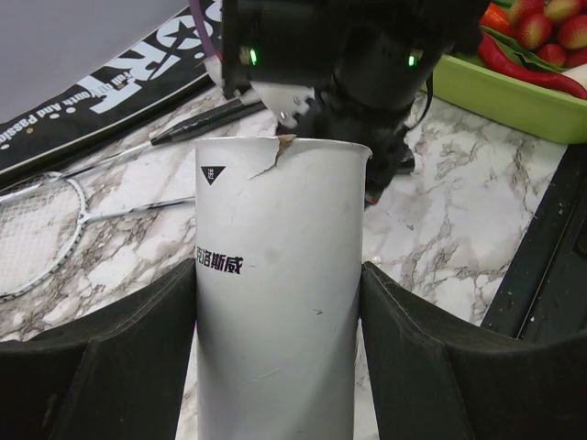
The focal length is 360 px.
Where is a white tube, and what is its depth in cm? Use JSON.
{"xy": [284, 222], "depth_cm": 10.8}
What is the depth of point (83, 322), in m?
0.09
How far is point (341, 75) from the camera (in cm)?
21.5
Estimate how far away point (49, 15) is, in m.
0.54
